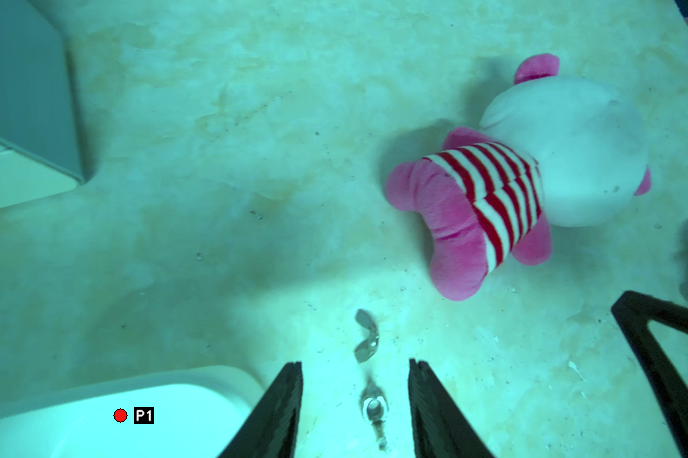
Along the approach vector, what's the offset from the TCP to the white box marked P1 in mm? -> 40mm.
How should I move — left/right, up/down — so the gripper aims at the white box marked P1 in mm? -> Left 164mm, down 98mm.
